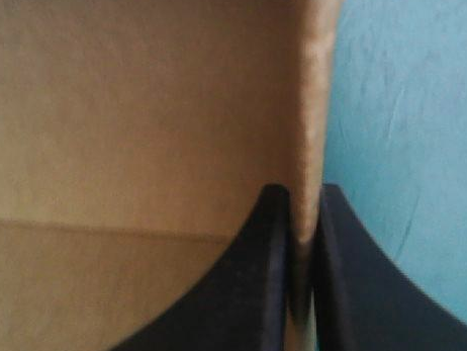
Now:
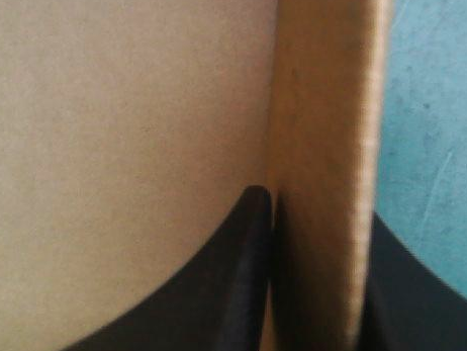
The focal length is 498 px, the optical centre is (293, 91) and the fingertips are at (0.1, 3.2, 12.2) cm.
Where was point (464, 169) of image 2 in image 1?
[414, 99]
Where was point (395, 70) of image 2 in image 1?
[362, 29]
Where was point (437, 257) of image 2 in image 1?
[400, 168]
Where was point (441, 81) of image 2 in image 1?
[393, 34]
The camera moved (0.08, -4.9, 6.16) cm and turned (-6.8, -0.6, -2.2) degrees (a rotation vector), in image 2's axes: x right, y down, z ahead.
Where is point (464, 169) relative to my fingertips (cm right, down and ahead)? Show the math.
Match in image 1: (414, 99)
Lens distortion: small
Corrected for the turn = (414, 99) rotated by (6.8, 0.6, 2.2) degrees = (421, 44)
Disparity in y = 44 − 169 = -125 px
Pixels from centre = 44 − 91 = -47 px
Depth = (focal length × move down − pixels from centre × move ahead) ÷ disparity = (498 × (-4.9) − (-47) × 6.16) ÷ (-125) = (-2440.2 − (-289.52)) ÷ (-125) = -2150.68 ÷ (-125) = 17.2 cm
Right of the camera = (x − centre x) × depth ÷ focal length = (464 − 293) × 17.2 ÷ 498 = 5.9 cm
Down from the camera = (y − centre y) × depth ÷ focal length = (169 − 91) × 17.2 ÷ 498 = 2.7 cm
From the fingertips = (right, down, depth) − fingertips = (5.9, 2.7, 17.2) − (0.1, 3.2, 12.2) = (5.8, -0.5, 5.0) cm
Would closing now pinch that exact spot? no
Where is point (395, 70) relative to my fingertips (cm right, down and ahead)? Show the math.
Match in image 1: (362, 29)
Lens distortion: small
Corrected for the turn = (362, 29) rotated by (6.8, 0.6, 2.2) degrees = (372, -29)
Disparity in y = -29 − 70 = -99 px
Pixels from centre = -29 − 91 = -120 px
Depth = (focal length × move down − pixels from centre × move ahead) ÷ disparity = (498 × (-4.9) − (-120) × 6.16) ÷ (-99) = (-2440.2 − (-739.2)) ÷ (-99) = -1701 ÷ (-99) = 17.2 cm
Right of the camera = (x − centre x) × depth ÷ focal length = (395 − 293) × 17.2 ÷ 498 = 3.5 cm
Down from the camera = (y − centre y) × depth ÷ focal length = (70 − 91) × 17.2 ÷ 498 = -0.7 cm
From the fingertips = (right, down, depth) − fingertips = (3.5, -0.7, 17.2) − (0.1, 3.2, 12.2) = (3.4, -3.9, 5.0) cm
Would closing now pinch that exact spot? no
